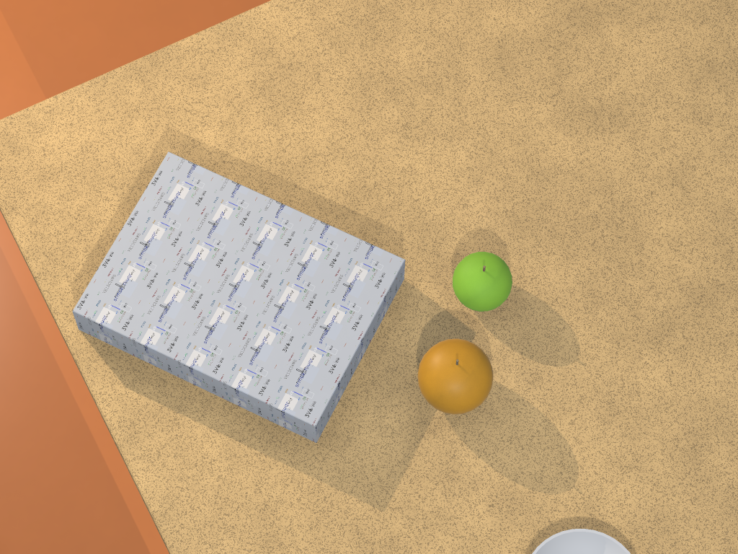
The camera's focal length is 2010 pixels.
The camera's distance to the box at <241, 296> comes out to 2.1 meters.
The estimated depth of the point at <551, 99> from the camera is 2.3 meters.
Seen from the camera, the point at <297, 465> lies at a depth of 2.1 meters.
The segment joining the point at <257, 56> and the point at <114, 277> has a length of 0.3 meters.
Seen from the camera, the point at <579, 519> lies at a depth of 2.1 meters.
The point at <551, 99> and the box at <241, 296> sit about 0.4 meters from each other.
From the lens, the point at <257, 56> is about 2.3 meters away.
